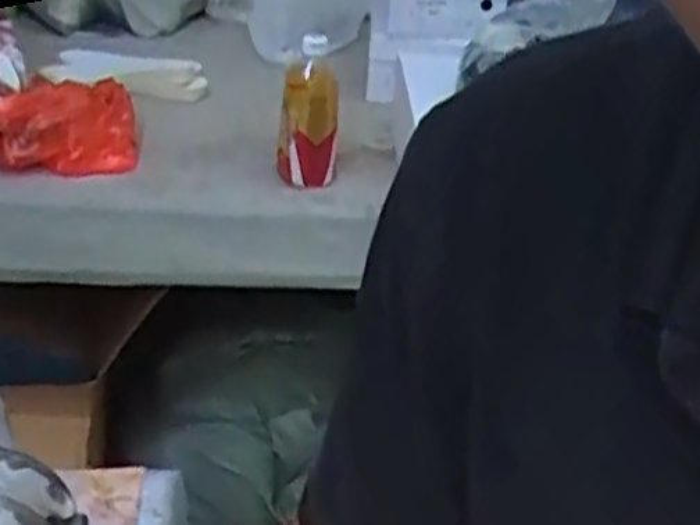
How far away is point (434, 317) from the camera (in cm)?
31.1

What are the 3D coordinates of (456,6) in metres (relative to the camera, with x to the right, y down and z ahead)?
(0.156, -0.377, 1.382)

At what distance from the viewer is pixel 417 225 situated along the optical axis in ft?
1.08

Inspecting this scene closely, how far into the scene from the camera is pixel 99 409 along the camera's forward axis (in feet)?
4.20

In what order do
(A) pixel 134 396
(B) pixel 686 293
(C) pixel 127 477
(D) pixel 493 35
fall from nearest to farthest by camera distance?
(B) pixel 686 293
(C) pixel 127 477
(D) pixel 493 35
(A) pixel 134 396

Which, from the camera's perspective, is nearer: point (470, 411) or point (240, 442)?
point (470, 411)

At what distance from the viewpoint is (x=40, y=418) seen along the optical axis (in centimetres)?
121.1

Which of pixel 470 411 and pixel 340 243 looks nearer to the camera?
pixel 470 411

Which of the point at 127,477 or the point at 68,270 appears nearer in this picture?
the point at 127,477

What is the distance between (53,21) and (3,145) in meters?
0.47

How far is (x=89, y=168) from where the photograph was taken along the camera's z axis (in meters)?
1.09

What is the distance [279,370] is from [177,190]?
40.5cm

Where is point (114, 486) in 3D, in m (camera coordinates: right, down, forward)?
(-0.168, 0.160, 0.664)

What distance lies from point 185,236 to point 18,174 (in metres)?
0.20

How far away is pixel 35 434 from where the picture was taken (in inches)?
47.48

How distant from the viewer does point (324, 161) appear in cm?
114.4

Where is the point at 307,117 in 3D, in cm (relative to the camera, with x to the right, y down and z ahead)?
(-5.0, -17.0, 109.9)

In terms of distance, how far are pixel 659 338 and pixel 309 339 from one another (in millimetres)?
1210

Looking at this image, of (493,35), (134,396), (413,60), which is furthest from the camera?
(134,396)

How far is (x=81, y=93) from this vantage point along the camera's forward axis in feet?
3.54

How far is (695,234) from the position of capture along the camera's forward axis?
228 mm

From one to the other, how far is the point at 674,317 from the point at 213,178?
99.5 centimetres

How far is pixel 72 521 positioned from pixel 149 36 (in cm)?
118.5
